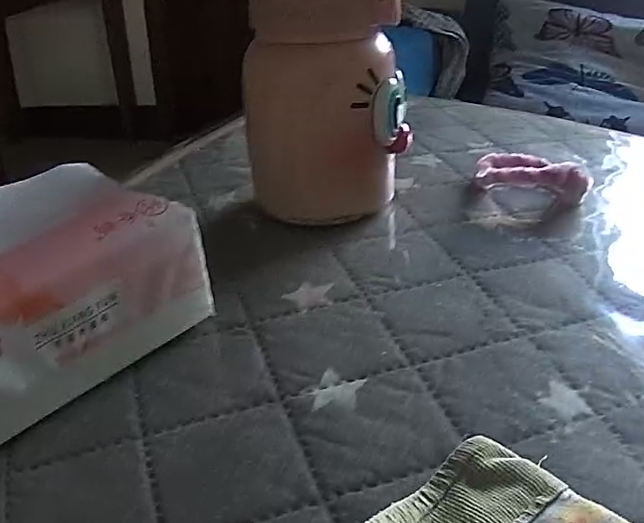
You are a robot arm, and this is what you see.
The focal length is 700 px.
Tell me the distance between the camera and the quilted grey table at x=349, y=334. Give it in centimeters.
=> Approx. 28.6 centimeters
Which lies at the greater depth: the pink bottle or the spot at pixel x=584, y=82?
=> The spot at pixel x=584, y=82
